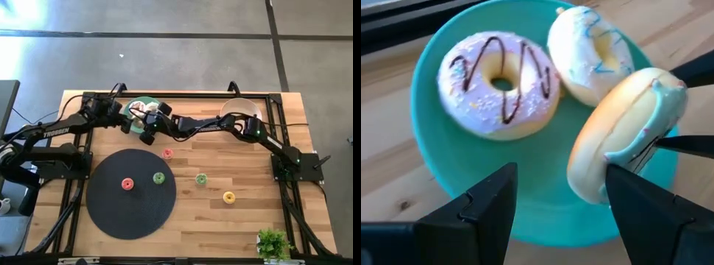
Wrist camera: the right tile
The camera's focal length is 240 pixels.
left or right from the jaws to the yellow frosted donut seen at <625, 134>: right
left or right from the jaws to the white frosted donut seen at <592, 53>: right
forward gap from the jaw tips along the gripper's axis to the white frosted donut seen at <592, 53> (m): 0.079
